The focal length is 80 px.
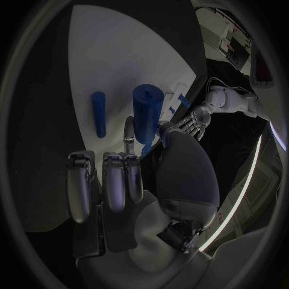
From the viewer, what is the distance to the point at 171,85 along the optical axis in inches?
6.53

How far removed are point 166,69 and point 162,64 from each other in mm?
17

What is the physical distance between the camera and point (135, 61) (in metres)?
0.076

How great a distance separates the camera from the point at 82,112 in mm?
73

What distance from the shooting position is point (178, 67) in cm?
13.4

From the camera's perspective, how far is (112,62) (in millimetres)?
61

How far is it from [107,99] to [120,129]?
0.201 feet

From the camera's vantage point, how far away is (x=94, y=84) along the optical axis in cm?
6.4

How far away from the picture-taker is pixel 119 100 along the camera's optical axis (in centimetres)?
10.0

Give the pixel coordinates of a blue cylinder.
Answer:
(146,112)

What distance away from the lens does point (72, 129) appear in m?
0.077

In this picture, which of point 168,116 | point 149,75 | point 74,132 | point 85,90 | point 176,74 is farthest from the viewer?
point 168,116

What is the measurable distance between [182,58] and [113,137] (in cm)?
19.3

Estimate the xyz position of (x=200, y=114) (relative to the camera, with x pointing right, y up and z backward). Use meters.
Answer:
(0.283, 0.116, -0.329)

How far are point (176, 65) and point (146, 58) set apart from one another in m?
0.089

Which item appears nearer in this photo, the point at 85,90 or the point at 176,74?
the point at 85,90

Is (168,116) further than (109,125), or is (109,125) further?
(168,116)

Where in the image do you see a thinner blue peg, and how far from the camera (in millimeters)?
(98, 114), 76 millimeters

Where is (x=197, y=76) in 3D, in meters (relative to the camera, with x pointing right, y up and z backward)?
(0.239, 0.236, -0.259)
